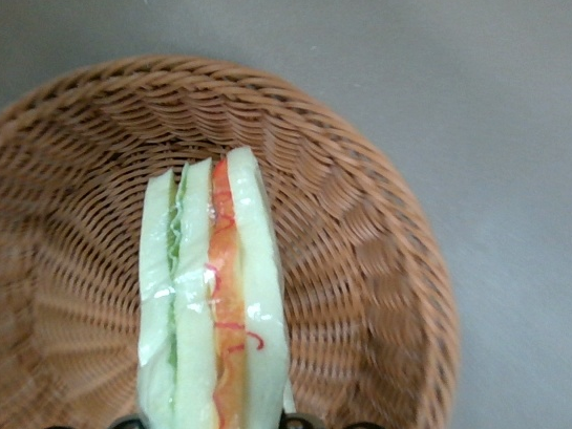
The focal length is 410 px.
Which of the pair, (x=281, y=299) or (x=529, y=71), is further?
(x=529, y=71)

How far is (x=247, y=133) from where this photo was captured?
0.213 m

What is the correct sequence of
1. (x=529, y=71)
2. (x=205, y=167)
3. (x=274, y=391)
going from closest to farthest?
(x=274, y=391), (x=205, y=167), (x=529, y=71)

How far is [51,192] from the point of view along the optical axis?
0.775 ft

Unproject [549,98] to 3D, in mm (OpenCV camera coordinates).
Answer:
(143, -63, 226)

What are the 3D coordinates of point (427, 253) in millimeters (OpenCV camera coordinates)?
(64, 18, 185)

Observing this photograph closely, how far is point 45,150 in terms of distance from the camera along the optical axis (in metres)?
0.216

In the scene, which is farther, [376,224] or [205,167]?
[376,224]

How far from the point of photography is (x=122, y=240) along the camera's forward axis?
0.802 feet

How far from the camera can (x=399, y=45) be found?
231mm

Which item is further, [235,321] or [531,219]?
[531,219]

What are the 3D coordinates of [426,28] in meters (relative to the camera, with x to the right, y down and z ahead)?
(0.077, -0.102, 0.229)

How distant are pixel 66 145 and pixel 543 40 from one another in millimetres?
262

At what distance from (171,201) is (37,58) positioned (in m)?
0.185

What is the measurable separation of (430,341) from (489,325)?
7.7 cm

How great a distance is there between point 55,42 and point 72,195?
0.095 metres

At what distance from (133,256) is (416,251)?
6.44 inches

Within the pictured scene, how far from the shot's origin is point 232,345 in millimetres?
111

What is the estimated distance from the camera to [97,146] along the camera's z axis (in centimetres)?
22.7

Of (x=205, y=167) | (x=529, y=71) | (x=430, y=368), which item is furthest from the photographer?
(x=529, y=71)

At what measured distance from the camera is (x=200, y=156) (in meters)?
0.234

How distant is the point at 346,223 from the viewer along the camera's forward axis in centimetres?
22.3

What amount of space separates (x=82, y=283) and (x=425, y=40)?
0.248 metres
